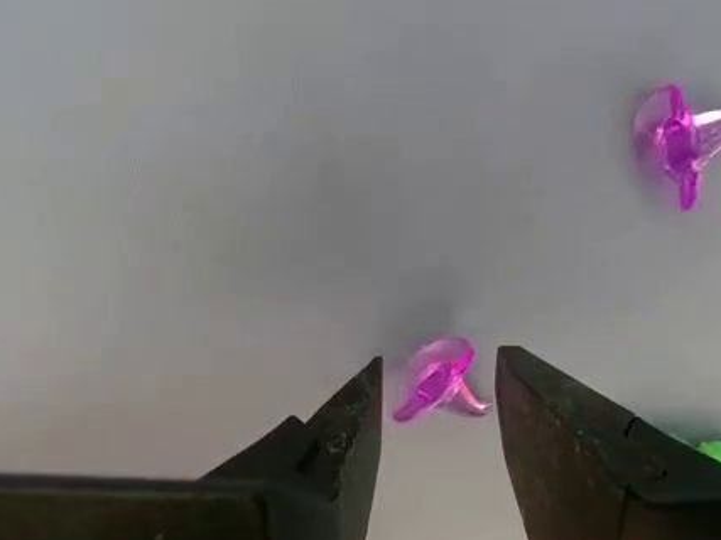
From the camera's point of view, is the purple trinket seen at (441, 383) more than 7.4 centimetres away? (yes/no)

yes

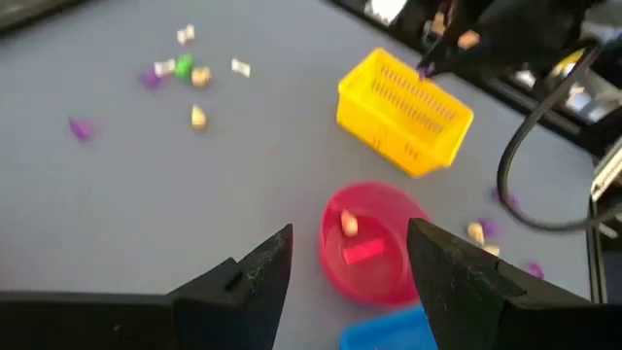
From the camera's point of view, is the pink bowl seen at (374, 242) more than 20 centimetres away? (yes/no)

yes

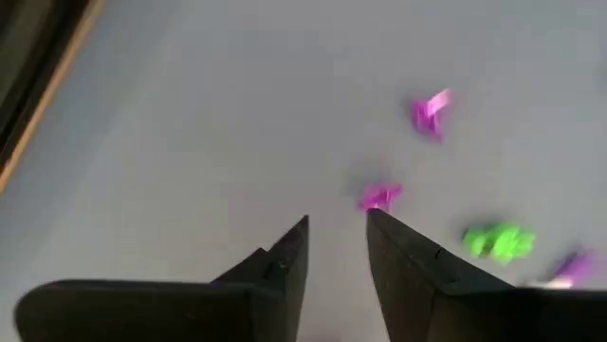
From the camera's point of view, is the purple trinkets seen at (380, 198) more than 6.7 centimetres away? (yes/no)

yes

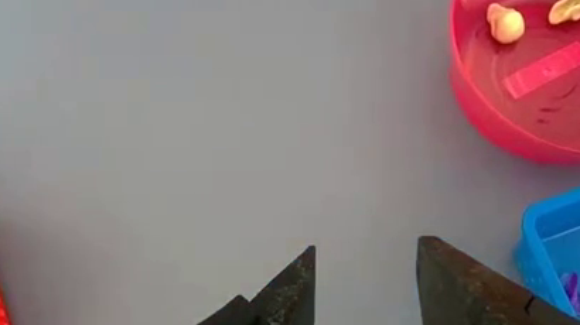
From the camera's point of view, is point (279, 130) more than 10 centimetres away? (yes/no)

yes

